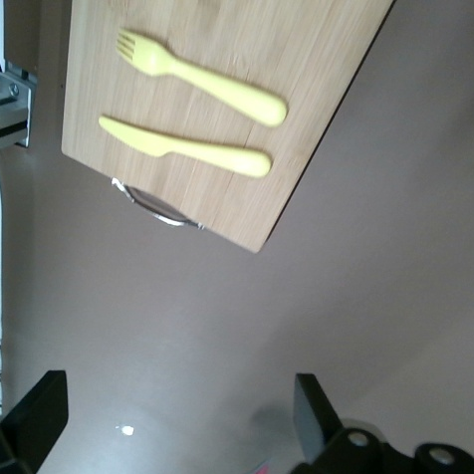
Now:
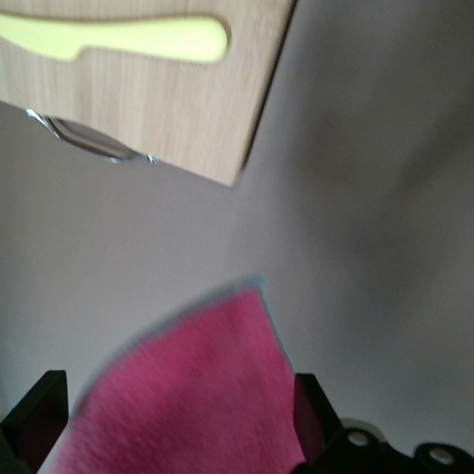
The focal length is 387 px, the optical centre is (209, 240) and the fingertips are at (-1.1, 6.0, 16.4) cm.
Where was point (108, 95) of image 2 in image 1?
[178, 181]
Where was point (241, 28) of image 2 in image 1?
[280, 160]
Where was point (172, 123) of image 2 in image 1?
[222, 207]
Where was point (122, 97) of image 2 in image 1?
[189, 185]
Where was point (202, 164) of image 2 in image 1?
[238, 236]
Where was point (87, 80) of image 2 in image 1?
[165, 170]
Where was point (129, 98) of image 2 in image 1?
[194, 186]
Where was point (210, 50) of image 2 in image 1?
[257, 170]
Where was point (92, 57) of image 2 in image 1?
[173, 157]
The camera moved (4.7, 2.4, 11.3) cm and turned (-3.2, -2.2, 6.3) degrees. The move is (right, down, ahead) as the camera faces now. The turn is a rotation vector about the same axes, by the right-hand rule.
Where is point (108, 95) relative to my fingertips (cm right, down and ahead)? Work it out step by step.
Same point in image 1: (178, 181)
Lens distortion: small
Corrected for the turn = (178, 181) rotated by (3.2, 2.2, -6.3) degrees = (185, 162)
Disparity in x = 185 - 108 = 77 px
Pixels from centre = 185 - 209 = -24 px
Depth = (focal length × move right - pixels from centre × move ahead) / disparity = (387 × 4.7 - (-24) × 11.3) / 77 = (1818.9 - (-271.2)) / 77 = 2090.1 / 77 = 27.1 cm
Right of the camera ≈ -7.2 cm
Down from the camera ≈ -10.3 cm
Offset = (right, down, depth) - fingertips = (-7.2, -10.3, 27.1) - (-1.1, 6.0, 16.4) = (-6.1, -16.3, 10.7) cm
Is that point where the fingertips would close? no
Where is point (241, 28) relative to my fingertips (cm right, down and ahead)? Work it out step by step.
Same point in image 1: (280, 160)
Lens distortion: small
Corrected for the turn = (280, 160) rotated by (3.2, 2.2, -6.3) degrees = (286, 128)
Disparity in y = 128 - 28 = 100 px
Pixels from centre = 128 - 240 = -112 px
Depth = (focal length × move down - pixels from centre × move ahead) / disparity = (387 × 2.4 - (-112) × 11.3) / 100 = (928.8 - (-1265.6)) / 100 = 2194.4 / 100 = 21.9 cm
Right of the camera = (x - centre x) × depth / focal length = (241 - 209) × 21.9 / 387 = 1.8 cm
Down from the camera = (y - centre y) × depth / focal length = (28 - 240) × 21.9 / 387 = -12.0 cm
Offset = (right, down, depth) - fingertips = (1.8, -12.0, 21.9) - (-1.1, 6.0, 16.4) = (2.9, -18.0, 5.5) cm
Is that point where the fingertips would close? no
